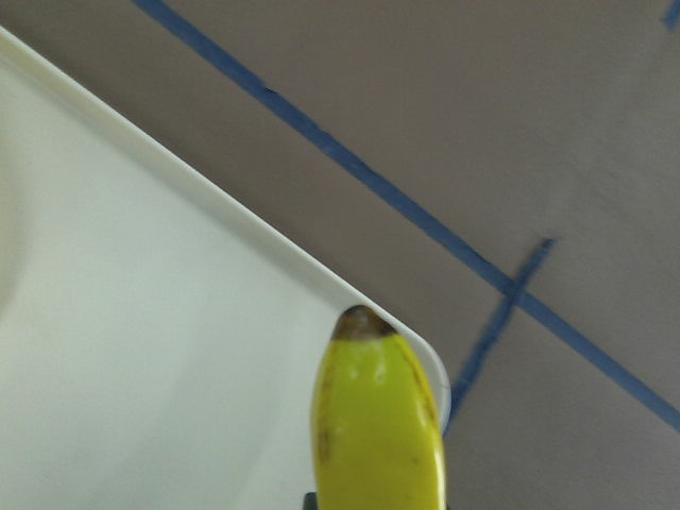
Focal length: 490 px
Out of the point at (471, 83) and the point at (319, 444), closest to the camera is the point at (319, 444).
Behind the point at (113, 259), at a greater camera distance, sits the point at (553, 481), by 0.057 m.
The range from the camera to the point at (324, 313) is 0.253 m.
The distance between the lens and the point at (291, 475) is 0.244 m.
